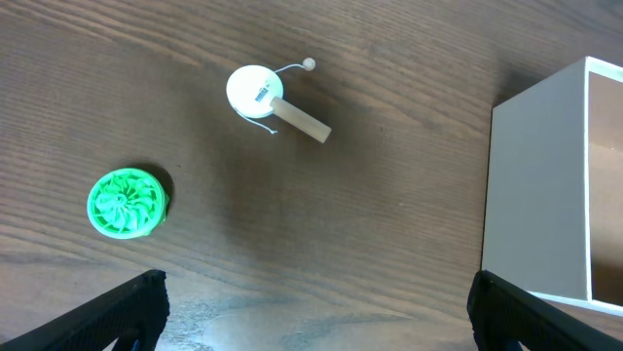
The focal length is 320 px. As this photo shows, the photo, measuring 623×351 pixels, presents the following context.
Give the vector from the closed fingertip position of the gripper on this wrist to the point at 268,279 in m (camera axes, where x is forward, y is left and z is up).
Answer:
(0.163, 0.036, -0.050)

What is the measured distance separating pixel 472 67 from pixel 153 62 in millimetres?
325

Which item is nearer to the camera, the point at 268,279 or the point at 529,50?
the point at 268,279

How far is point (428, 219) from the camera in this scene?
0.978 feet

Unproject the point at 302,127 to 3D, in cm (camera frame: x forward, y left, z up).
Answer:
(27.7, 1.0, 4.3)

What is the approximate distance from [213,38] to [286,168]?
140 millimetres

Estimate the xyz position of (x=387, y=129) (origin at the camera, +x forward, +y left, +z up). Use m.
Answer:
(0.309, -0.072, 0.046)

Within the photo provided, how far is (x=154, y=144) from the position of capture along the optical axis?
0.860 feet

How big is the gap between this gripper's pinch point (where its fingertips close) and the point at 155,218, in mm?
178

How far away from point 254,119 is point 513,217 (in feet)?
0.812

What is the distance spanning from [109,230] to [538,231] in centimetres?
32.6

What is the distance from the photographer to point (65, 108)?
254mm

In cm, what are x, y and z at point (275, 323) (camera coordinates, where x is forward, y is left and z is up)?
(25.3, 3.0, -11.7)

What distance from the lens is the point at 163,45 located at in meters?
0.282

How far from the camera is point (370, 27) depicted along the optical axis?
33.1 centimetres

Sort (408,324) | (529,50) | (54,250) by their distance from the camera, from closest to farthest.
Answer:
(54,250), (408,324), (529,50)

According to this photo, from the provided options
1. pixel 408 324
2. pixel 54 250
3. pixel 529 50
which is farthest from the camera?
pixel 529 50

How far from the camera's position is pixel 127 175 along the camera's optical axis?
0.761 ft

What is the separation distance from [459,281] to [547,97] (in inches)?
7.07

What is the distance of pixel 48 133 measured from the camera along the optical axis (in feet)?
0.813

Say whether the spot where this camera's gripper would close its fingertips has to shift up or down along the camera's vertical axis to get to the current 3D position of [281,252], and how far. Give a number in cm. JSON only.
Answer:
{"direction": "down", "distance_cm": 2.9}

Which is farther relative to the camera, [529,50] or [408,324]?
[529,50]

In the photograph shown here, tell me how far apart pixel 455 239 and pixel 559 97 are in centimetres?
14.9

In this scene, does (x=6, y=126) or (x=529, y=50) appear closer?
(x=6, y=126)

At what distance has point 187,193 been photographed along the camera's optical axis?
0.259 m

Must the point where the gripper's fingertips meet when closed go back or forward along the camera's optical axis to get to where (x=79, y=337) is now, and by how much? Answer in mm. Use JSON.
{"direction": "back", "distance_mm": 30}

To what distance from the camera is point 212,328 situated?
24.3cm
